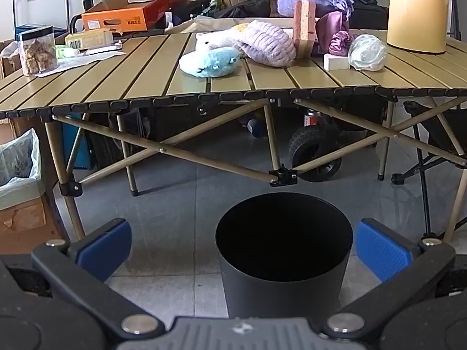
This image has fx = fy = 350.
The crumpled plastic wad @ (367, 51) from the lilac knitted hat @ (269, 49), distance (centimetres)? The distance is about 15.4 cm.
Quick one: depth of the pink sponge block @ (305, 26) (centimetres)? About 52.4 cm from the camera.
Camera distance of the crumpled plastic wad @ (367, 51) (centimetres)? That's 51.2 cm.
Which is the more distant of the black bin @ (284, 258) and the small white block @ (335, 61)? Looks like the black bin.
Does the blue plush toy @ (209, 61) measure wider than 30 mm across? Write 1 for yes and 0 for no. 1
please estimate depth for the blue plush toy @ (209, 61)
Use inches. That's 19.4 in.
